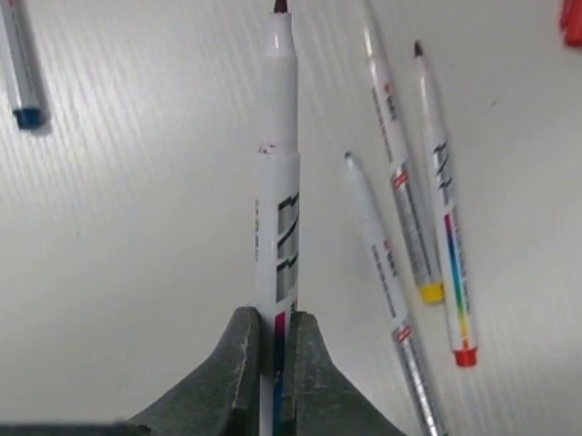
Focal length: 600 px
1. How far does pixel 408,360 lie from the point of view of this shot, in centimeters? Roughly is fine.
24 cm
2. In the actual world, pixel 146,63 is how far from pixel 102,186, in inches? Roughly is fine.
2 in
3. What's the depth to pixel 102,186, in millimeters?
249 mm
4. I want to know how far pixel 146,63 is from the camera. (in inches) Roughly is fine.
10 in
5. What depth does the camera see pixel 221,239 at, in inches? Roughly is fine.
10 in
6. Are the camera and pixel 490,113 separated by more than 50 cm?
No
